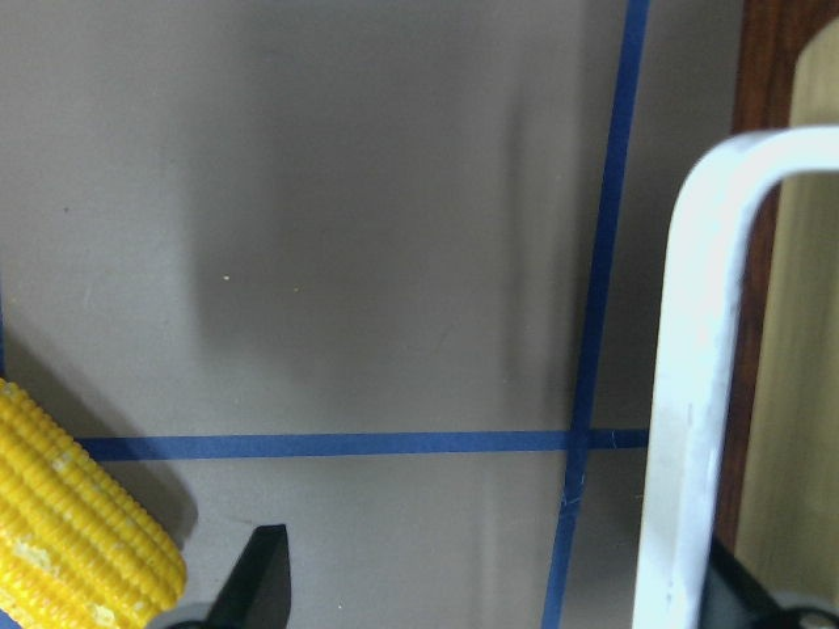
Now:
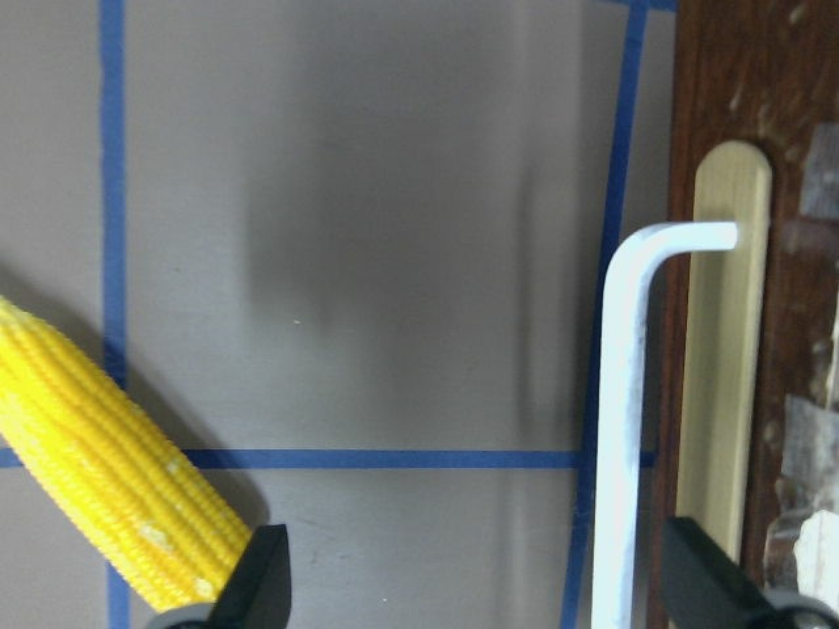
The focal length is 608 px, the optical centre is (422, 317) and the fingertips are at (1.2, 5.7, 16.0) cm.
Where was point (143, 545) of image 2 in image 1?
[19, 567]
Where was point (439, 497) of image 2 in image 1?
[405, 487]
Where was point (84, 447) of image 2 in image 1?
out of view
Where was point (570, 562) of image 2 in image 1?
[555, 557]
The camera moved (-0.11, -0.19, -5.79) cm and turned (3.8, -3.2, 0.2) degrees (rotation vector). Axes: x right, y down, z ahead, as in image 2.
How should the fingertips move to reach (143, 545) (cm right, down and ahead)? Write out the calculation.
Same point in image 1: (19, 567)
Lens distortion: small
Corrected for the turn = (19, 567) rotated by (-3.8, 3.2, -0.2) degrees = (56, 607)
Parallax in x = 56 − 143 = -87 px
Pixels from centre = 56 − 422 = -366 px
Depth = (focal length × move right − pixels from centre × move ahead) ÷ parallax = (608 × (-0.11) − (-366) × (-5.79)) ÷ (-87) = (-66.88 − 2119.14) ÷ (-87) = -2186.02 ÷ (-87) = 25.1 cm
Right of the camera = (x − centre x) × depth ÷ focal length = (143 − 422) × 25.1 ÷ 608 = -11.5 cm
Down from the camera = (y − centre y) × depth ÷ focal length = (545 − 317) × 25.1 ÷ 608 = 9.4 cm
From the fingertips = (right, down, depth) − fingertips = (-11.5, 9.4, 25.1) − (1.2, 5.7, 16.0) = (-12.7, 3.7, 9.1) cm
Between the fingers? no
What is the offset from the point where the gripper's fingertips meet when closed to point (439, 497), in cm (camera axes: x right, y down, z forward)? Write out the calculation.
Same point in image 1: (405, 487)
Lens distortion: small
Corrected for the turn = (405, 487) rotated by (-3.8, 3.2, -0.2) degrees = (440, 531)
Parallax in y = 531 − 497 = 34 px
Pixels from centre = 531 − 317 = 214 px
Depth = (focal length × move down − pixels from centre × move ahead) ÷ parallax = (608 × (-0.19) − 214 × (-5.79)) ÷ 34 = (-115.52 − (-1239.06)) ÷ 34 = 1123.54 ÷ 34 = 33.0 cm
Right of the camera = (x − centre x) × depth ÷ focal length = (439 − 422) × 33.0 ÷ 608 = 0.9 cm
Down from the camera = (y − centre y) × depth ÷ focal length = (497 − 317) × 33.0 ÷ 608 = 9.8 cm
From the fingertips = (right, down, depth) − fingertips = (0.9, 9.8, 33.0) − (1.2, 5.7, 16.0) = (-0.3, 4.1, 17.0) cm
Between the fingers? no
